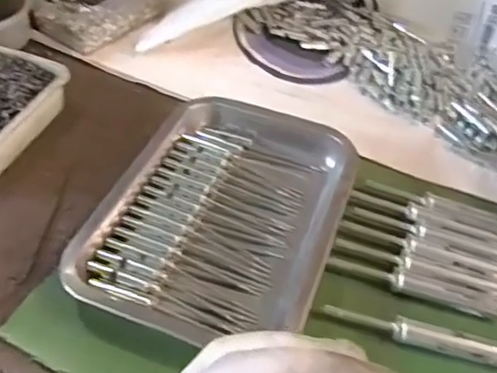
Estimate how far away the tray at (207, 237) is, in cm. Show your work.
Endpoints: (69, 241), (306, 322)
True span ≈ 22.4 cm
Span in pixels = √((306 − 69)² + (322 − 241)²) = 250 px
Focal length ≈ 570 px
Distance = focal length × true span ÷ span in pixels = 570 × 22.4 ÷ 250 = 51.1 cm
